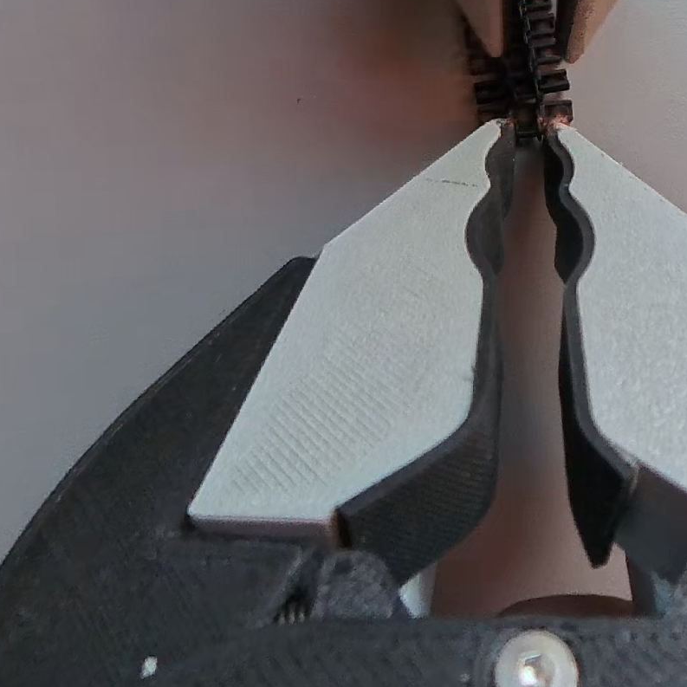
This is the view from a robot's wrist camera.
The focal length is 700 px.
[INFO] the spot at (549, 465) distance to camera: 14.7 centimeters.
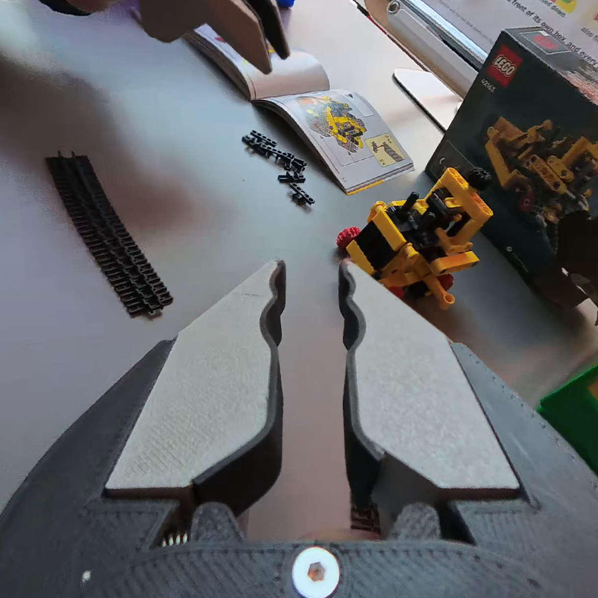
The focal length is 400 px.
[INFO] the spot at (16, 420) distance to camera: 14.7 centimeters.
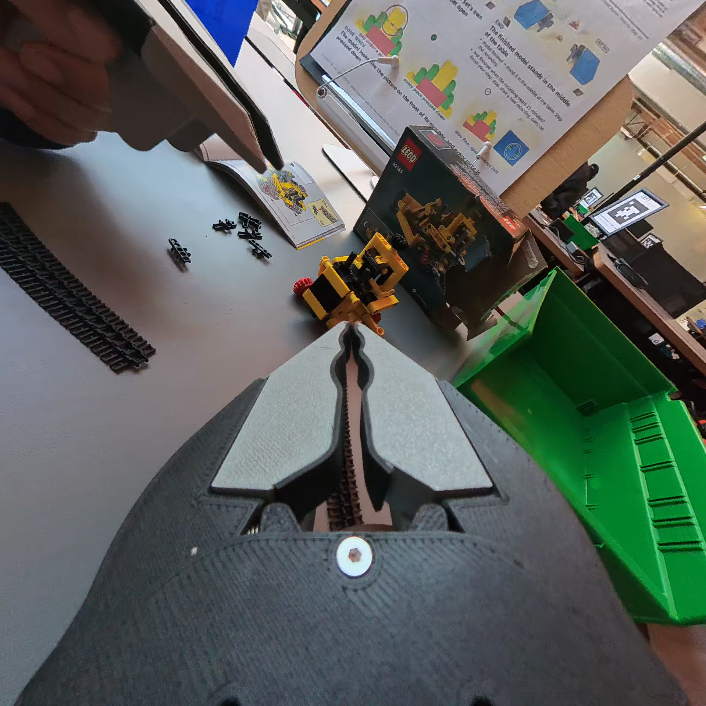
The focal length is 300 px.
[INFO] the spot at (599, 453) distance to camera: 35.1 centimeters.
